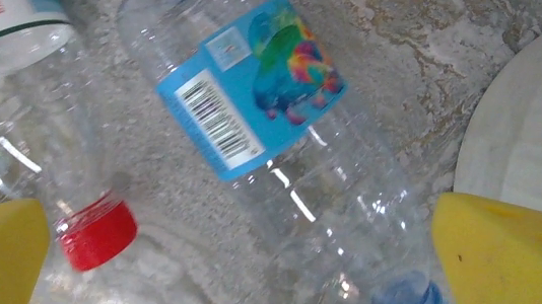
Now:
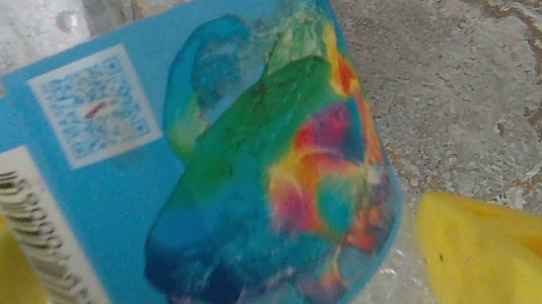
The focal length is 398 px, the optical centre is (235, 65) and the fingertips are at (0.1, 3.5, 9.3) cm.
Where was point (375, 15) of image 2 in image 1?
[333, 41]
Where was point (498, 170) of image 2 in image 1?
[405, 131]
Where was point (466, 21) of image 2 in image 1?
[381, 46]
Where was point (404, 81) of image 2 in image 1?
[350, 77]
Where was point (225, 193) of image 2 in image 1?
[275, 69]
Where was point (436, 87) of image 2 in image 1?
[368, 81]
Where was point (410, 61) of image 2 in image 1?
[353, 66]
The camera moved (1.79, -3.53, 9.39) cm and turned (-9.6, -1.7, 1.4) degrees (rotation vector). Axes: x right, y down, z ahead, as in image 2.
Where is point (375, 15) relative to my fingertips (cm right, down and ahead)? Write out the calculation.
Match in image 1: (333, 41)
Lens distortion: small
With the camera's turn undone = (333, 41) rotated by (9.6, 1.7, -1.4) degrees = (347, -30)
Shift in y = -30 − 15 = -45 px
Pixels from centre = -30 − 65 = -95 px
Depth = (focal length × move down − pixels from centre × move ahead) / shift = (398 × (-3.53) − (-95) × 9.39) / (-45) = (-1404.94 − (-892.05)) / (-45) = -512.89 / (-45) = 11.4 cm
Right of the camera = (x − centre x) × depth / focal length = (375 − 235) × 11.4 / 398 = 4.0 cm
Down from the camera = (y − centre y) × depth / focal length = (15 − 65) × 11.4 / 398 = -1.4 cm
From the fingertips = (right, down, depth) − fingertips = (4.0, -1.4, 11.4) − (0.1, 3.5, 9.3) = (3.9, -4.9, 2.1) cm
Between the fingers? no
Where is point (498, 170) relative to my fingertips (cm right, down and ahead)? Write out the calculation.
Match in image 1: (405, 131)
Lens distortion: small
With the camera's turn undone = (405, 131) rotated by (9.6, 1.7, -1.4) degrees = (418, 60)
Shift in y = 60 − 170 = -110 px
Pixels from centre = 60 − 65 = -5 px
Depth = (focal length × move down − pixels from centre × move ahead) / shift = (398 × (-3.53) − (-5) × 9.39) / (-110) = (-1404.94 − (-46.95)) / (-110) = -1357.99 / (-110) = 12.3 cm
Right of the camera = (x − centre x) × depth / focal length = (498 − 235) × 12.3 / 398 = 8.1 cm
Down from the camera = (y − centre y) × depth / focal length = (170 − 65) × 12.3 / 398 = 3.2 cm
From the fingertips = (right, down, depth) − fingertips = (8.1, 3.2, 12.3) − (0.1, 3.5, 9.3) = (8.0, -0.3, 3.0) cm
Between the fingers? no
